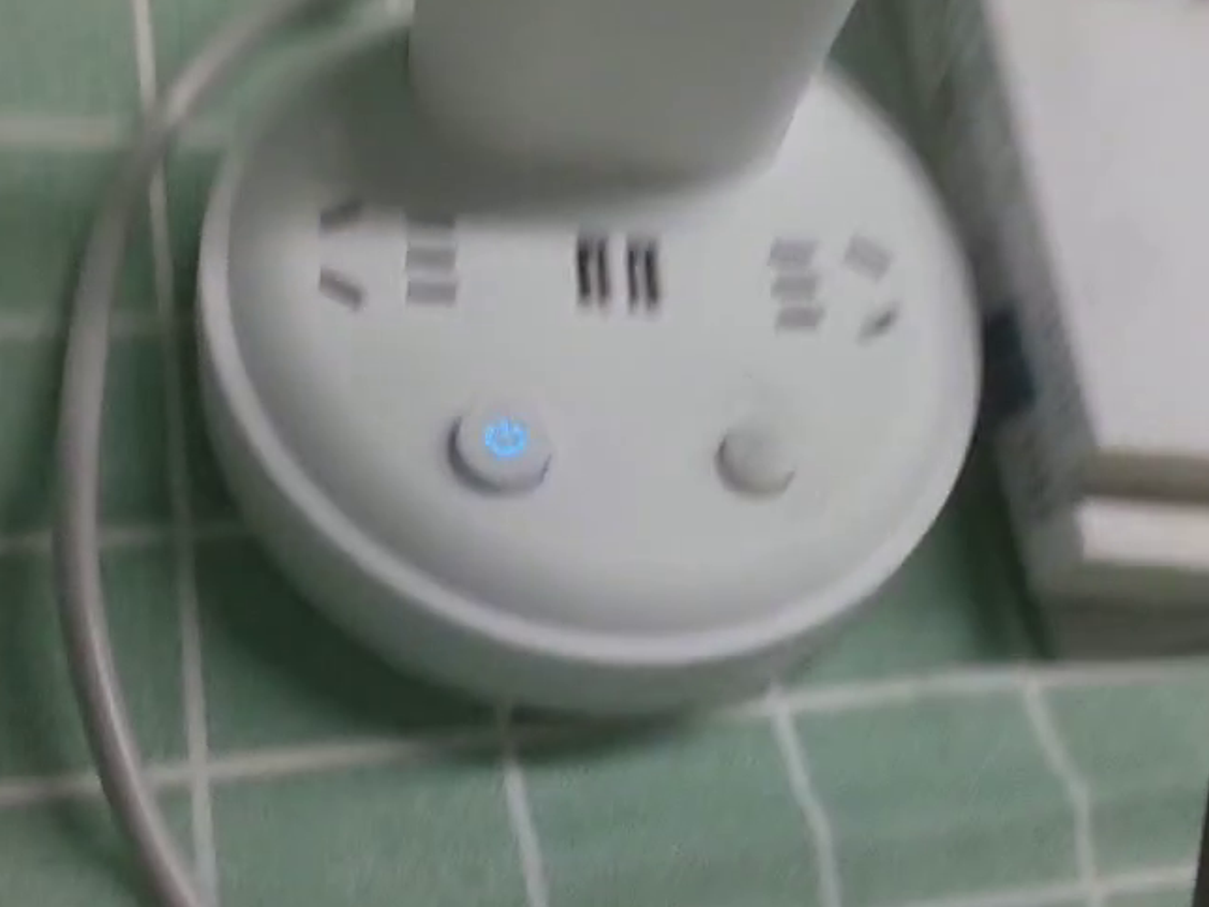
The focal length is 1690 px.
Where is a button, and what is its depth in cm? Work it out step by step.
Position in the image: (501, 452)
Edge pixels: (450, 449), (552, 449)
Span in the image = 552 − 450 = 102 px
Actual span ≈ 1.6 cm
Depth = focal length × actual span ÷ span in the image = 1690 × 1.6 ÷ 102 = 26.5 cm
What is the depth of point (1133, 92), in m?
0.33
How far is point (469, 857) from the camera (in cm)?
26.5
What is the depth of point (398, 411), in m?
0.26
